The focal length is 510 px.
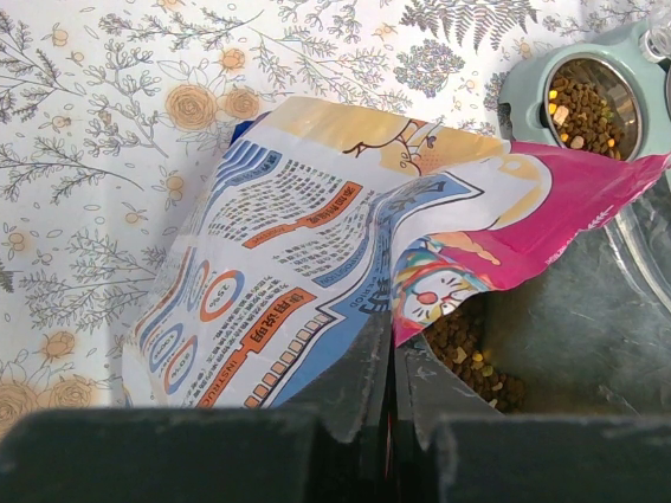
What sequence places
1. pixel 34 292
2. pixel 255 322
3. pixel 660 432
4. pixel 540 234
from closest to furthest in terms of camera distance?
pixel 660 432 → pixel 540 234 → pixel 255 322 → pixel 34 292

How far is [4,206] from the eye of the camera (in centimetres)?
40.4

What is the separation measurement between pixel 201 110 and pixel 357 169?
26.3cm

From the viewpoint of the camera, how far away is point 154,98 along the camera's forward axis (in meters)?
0.434

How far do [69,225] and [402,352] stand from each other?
37.1 cm

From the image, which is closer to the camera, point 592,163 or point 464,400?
point 464,400

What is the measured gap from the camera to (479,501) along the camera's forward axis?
29 millimetres

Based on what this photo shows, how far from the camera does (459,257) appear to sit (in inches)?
5.69

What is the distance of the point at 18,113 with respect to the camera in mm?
414

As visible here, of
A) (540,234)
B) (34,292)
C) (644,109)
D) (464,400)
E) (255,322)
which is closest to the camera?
(464,400)

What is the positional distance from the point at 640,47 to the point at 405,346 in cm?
51.6

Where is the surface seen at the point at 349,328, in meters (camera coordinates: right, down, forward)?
(0.005, 0.023, 0.154)

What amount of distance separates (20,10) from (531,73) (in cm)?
42.9

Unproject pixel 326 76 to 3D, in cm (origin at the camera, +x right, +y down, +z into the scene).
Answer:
(-0.7, -15.8, 46.5)

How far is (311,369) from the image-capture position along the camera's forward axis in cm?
15.3

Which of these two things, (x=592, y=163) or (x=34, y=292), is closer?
(x=592, y=163)

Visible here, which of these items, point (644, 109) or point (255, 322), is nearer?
point (255, 322)

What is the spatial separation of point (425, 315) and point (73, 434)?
10.4 centimetres

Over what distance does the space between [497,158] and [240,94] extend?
1.026ft

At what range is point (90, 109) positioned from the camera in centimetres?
42.4

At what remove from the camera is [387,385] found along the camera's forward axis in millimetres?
96

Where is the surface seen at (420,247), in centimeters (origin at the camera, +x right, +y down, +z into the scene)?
(2.5, -0.1, 14.9)

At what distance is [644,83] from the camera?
0.475m
